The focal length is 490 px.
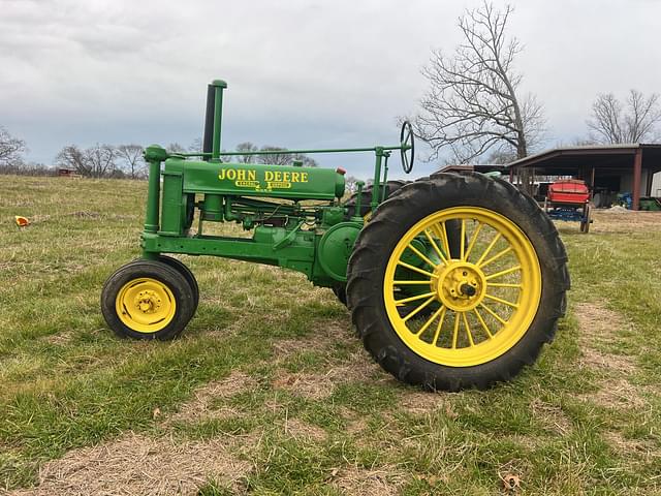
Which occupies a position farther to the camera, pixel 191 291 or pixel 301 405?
pixel 191 291

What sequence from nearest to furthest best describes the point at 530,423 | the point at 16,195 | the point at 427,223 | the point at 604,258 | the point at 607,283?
the point at 530,423
the point at 427,223
the point at 607,283
the point at 604,258
the point at 16,195

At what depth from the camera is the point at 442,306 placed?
3.16 m

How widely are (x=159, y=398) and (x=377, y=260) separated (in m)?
1.43

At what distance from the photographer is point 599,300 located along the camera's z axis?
5.28 meters

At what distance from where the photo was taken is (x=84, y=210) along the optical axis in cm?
1252

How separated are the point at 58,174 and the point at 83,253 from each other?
33508mm

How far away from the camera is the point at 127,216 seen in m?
12.5

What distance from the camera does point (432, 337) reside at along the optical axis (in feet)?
12.8

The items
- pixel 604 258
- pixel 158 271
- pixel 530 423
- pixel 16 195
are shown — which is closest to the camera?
pixel 530 423

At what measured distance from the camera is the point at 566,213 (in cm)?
1355

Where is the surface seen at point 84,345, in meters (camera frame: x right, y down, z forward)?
(-1.74, 0.69, 3.45)

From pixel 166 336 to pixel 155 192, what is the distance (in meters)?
1.10

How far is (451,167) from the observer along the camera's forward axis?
3167 centimetres

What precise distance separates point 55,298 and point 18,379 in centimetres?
202

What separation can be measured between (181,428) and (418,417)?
120 cm

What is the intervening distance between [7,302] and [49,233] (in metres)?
4.86

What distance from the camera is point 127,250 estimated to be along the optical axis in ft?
24.4

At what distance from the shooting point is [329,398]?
277 cm

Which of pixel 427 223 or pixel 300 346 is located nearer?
pixel 427 223

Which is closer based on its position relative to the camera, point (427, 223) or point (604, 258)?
point (427, 223)

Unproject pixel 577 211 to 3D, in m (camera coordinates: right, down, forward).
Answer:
(6.87, -1.02, 13.56)

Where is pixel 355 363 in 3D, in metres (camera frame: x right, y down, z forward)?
(0.17, 0.79, 3.35)
